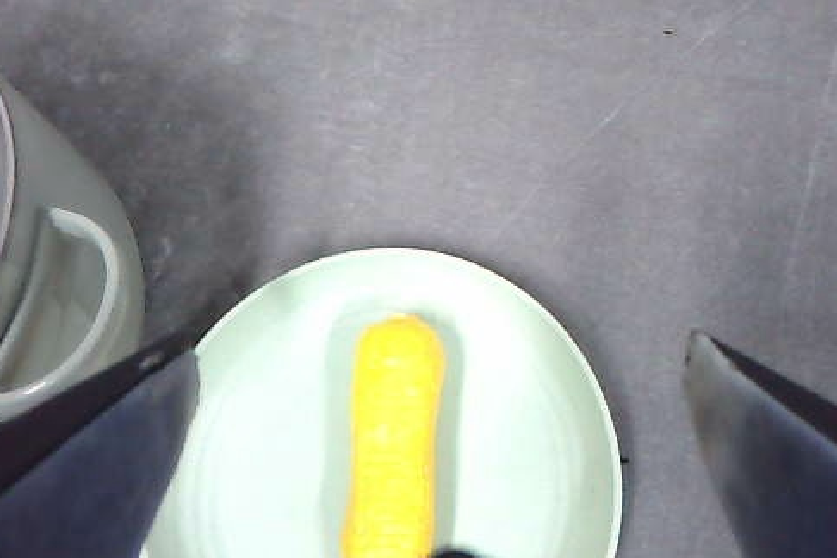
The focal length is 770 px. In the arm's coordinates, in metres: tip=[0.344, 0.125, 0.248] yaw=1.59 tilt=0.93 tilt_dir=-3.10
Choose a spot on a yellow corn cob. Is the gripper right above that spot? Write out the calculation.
Yellow corn cob: pixel (400, 353)
Where the gripper would land: (447, 549)
Gap right in the image ≈ -0.020 m
Gap up in the image ≈ 0.070 m
Image right, in the arm's axes = (cos(yaw), sin(yaw)) = (cos(1.59), sin(1.59)) = (-0.019, 1.000)
Image up, in the arm's axes = (-sin(yaw), cos(yaw)) = (-1.000, -0.019)
Move = gap right · image right + gap up · image up = -0.020 · (-0.019, 1.000) + 0.070 · (-1.000, -0.019) = (-0.070, -0.021) m
Goal = tip + move = (0.344, 0.125) + (-0.070, -0.021) = (0.274, 0.104) m
Length of the move = √((-0.070)² + (-0.021)²) = 0.073 m
Lined up (within 0.02 m)? 0.073 ≥ 0.02, so no
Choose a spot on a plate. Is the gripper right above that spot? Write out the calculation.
Plate: pixel (243, 539)
Where the gripper would land: (447, 549)
Gap right in the image ≈ -0.087 m
Gap up in the image ≈ 0.004 m
Image right, in the arm's axes = (cos(yaw), sin(yaw)) = (cos(1.59), sin(1.59)) = (-0.019, 1.000)
Image up, in the arm's axes = (-sin(yaw), cos(yaw)) = (-1.000, -0.019)
Move = gap right · image right + gap up · image up = -0.087 · (-0.019, 1.000) + 0.004 · (-1.000, -0.019) = (-0.002, -0.087) m
Goal = tip + move = (0.344, 0.125) + (-0.002, -0.087) = (0.342, 0.038) m
Length of the move = √((-0.002)² + (-0.087)²) = 0.087 m
Lined up (within 0.02 m)? 0.087 ≥ 0.02, so no
